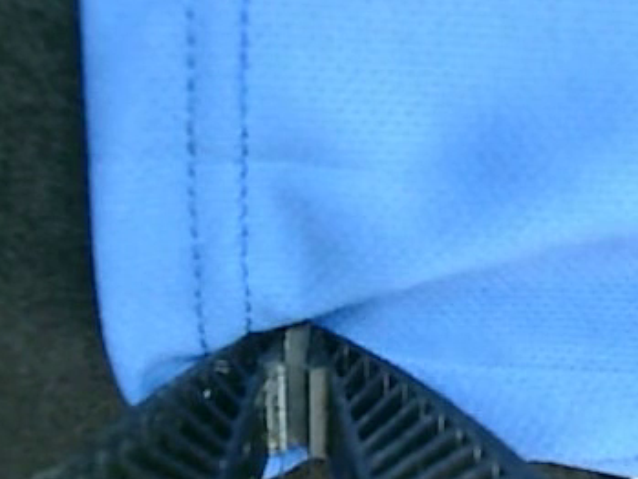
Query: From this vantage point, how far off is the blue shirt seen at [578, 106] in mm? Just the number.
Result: 117
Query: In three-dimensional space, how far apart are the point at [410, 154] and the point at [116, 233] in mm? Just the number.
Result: 43
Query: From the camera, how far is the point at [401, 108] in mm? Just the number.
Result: 116
